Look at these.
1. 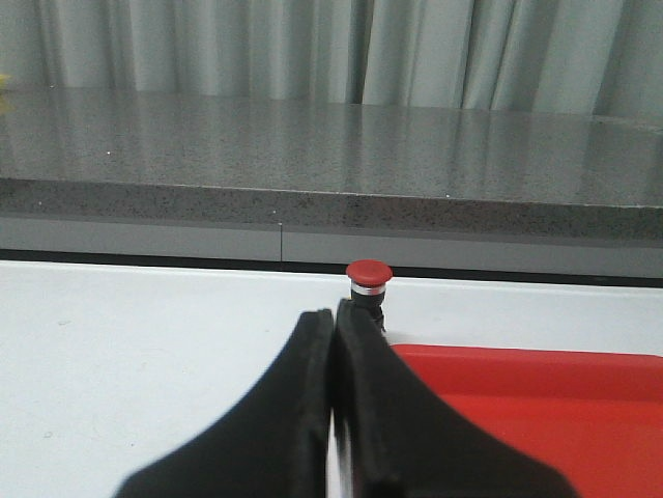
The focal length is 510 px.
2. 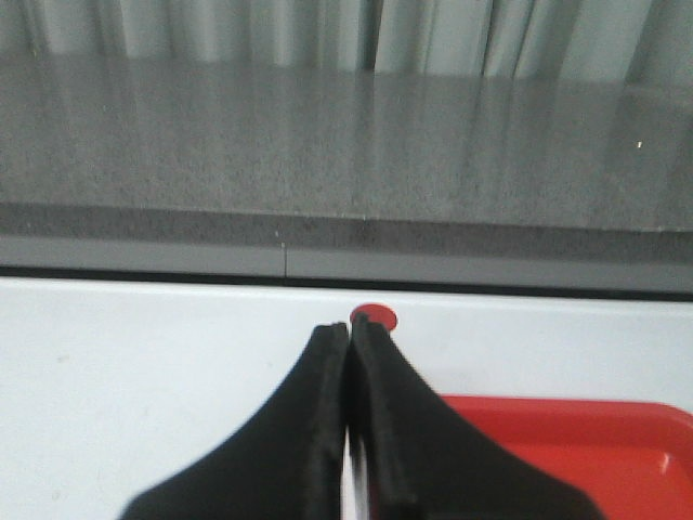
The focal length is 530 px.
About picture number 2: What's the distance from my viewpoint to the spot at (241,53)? 108.2 centimetres.
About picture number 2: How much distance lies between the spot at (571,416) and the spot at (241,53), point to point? 92.6 centimetres.
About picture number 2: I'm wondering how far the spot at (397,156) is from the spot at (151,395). 39.6 centimetres.
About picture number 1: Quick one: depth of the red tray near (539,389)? 39.2 centimetres.
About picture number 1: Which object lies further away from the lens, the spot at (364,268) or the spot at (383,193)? The spot at (383,193).
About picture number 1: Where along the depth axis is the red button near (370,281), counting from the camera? 40.5 centimetres.
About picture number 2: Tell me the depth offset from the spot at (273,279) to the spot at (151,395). -14.0 centimetres.
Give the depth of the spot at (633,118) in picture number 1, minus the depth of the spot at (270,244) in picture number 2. 52.9 centimetres.
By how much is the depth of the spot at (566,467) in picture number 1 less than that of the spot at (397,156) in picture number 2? 33.9 centimetres.
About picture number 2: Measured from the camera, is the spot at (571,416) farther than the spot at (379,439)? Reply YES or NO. YES.
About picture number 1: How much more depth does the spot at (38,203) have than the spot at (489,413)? 16.6 centimetres.
